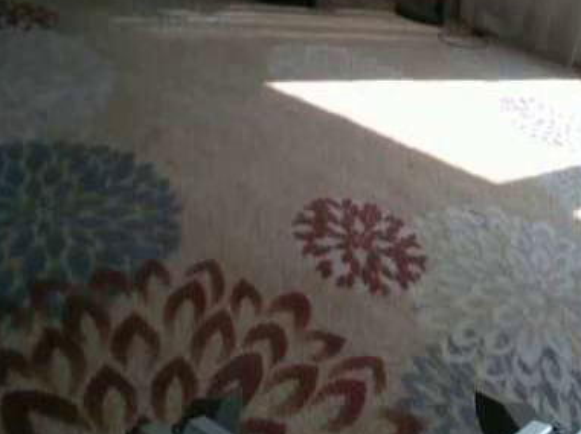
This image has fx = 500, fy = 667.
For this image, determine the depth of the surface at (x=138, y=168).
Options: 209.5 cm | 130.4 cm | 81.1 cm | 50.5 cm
81.1 cm
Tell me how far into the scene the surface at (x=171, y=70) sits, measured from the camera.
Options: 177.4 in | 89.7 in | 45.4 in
45.4 in
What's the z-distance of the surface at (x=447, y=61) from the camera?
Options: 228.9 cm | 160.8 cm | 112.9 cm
160.8 cm
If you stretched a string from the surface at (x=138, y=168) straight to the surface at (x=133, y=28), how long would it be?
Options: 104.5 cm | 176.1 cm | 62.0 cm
62.0 cm
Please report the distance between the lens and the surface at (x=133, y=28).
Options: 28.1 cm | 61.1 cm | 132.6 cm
132.6 cm
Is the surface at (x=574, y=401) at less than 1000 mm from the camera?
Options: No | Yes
Yes
